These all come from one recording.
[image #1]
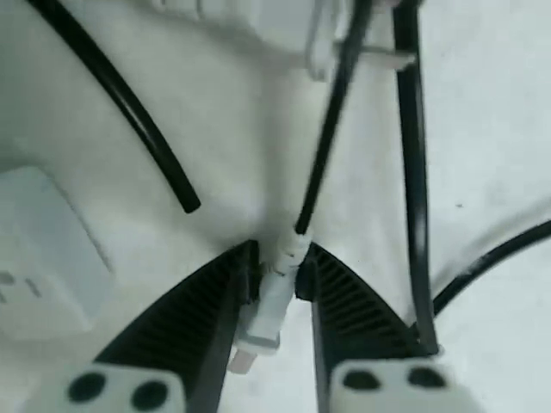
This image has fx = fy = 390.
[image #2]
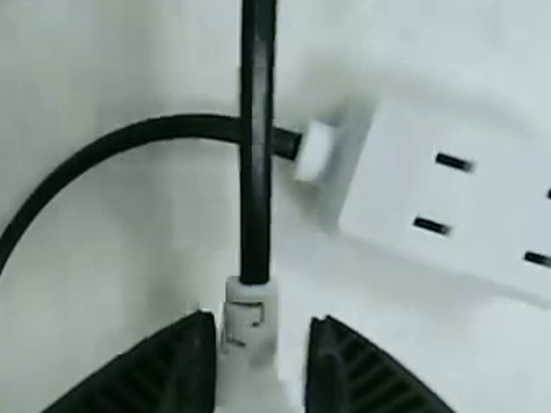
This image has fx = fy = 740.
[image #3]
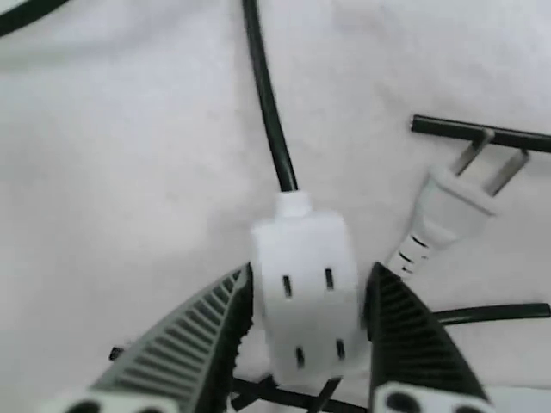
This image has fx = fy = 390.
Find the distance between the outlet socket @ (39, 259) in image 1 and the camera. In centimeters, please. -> 10.1 centimeters.
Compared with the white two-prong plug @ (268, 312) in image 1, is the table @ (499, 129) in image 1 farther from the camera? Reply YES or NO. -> NO.
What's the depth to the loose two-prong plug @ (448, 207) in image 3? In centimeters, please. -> 13.3 centimeters.
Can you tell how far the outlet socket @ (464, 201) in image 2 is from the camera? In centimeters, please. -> 13.4 centimeters.
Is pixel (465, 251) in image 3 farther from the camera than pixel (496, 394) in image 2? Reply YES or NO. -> NO.
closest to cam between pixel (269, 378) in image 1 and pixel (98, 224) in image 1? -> Pixel (98, 224) in image 1.
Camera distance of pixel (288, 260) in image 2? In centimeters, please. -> 15.1 centimeters.
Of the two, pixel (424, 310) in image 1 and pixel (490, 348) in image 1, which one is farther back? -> Pixel (490, 348) in image 1.
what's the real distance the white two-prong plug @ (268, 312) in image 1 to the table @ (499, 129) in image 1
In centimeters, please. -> 8.2 centimeters.
